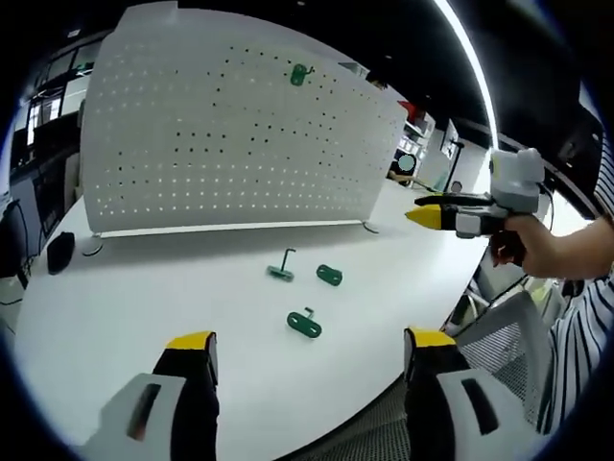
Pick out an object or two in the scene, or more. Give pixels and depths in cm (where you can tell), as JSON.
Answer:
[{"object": "white pegboard", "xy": [240, 134], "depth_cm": 29.6}, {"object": "striped sleeve", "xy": [585, 317]}, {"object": "small hook", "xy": [304, 324], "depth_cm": 22.8}, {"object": "white table", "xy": [115, 317]}, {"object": "flat oval plate", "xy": [329, 276], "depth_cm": 32.7}, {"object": "bent metal rod", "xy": [282, 269], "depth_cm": 31.4}]

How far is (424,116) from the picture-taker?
347.0 cm

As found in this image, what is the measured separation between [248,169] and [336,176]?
0.206 metres

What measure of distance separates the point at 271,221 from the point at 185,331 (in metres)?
0.292

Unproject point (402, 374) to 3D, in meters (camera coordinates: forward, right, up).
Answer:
(0.204, 0.124, -0.182)

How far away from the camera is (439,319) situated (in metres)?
0.307

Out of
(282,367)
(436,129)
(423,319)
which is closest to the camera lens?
(282,367)

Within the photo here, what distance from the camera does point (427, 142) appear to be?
3.863m

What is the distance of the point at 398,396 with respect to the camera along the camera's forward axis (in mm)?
187

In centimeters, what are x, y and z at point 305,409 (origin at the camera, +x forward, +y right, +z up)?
(14.7, -0.4, -17.0)

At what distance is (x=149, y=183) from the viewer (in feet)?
0.826

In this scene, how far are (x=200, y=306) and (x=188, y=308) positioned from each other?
0.017 metres

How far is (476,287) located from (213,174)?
1440mm

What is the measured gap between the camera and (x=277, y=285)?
295 millimetres

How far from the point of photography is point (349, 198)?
52.0cm

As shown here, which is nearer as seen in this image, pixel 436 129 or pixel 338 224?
pixel 338 224

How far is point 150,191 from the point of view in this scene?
0.259m

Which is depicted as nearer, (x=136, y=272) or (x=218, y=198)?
(x=136, y=272)
